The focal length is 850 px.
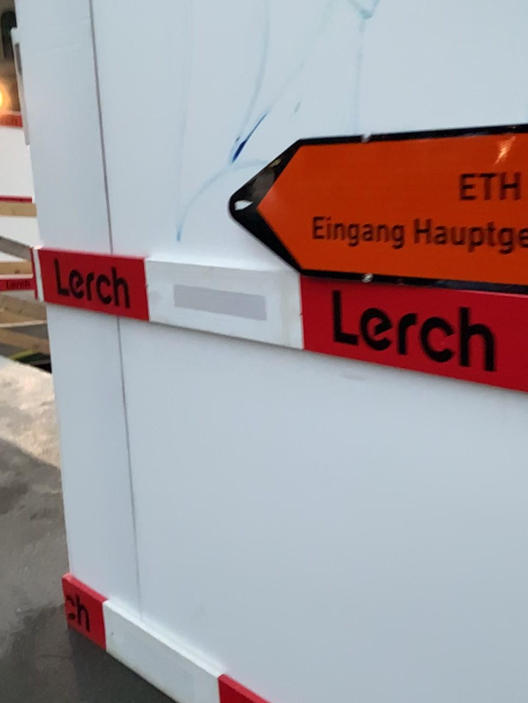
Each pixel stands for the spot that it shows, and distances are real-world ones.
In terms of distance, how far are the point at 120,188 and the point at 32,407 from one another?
2.62 metres

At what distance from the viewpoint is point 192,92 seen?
1.72 metres

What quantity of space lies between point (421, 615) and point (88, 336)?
1.12 m

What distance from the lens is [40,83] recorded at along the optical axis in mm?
2127

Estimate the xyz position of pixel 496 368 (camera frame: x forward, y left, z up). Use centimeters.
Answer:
(129, -36, -3)

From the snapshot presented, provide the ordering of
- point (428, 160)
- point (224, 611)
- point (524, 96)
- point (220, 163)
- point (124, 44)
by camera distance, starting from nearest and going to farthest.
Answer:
point (524, 96), point (428, 160), point (220, 163), point (124, 44), point (224, 611)

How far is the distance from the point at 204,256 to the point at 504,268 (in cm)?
74

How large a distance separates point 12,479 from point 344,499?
2314 millimetres

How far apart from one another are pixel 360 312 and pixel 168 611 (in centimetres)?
111

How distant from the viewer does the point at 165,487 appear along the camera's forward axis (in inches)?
82.9

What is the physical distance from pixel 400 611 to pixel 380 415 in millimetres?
387

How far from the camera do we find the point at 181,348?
1.93m

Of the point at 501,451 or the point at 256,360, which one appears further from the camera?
the point at 256,360

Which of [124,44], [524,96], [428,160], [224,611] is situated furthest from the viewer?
[224,611]

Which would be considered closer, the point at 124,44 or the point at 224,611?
the point at 124,44

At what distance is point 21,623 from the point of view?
2594 millimetres

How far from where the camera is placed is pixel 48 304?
2327 millimetres

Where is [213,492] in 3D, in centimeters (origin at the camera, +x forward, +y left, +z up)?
(196, 11, -32)

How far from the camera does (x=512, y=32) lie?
1.17 meters

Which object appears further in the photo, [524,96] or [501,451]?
[501,451]

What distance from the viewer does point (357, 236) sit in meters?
1.43

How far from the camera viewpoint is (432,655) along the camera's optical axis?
5.16ft

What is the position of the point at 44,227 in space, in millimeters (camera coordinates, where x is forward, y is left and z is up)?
(2233, 574, 324)
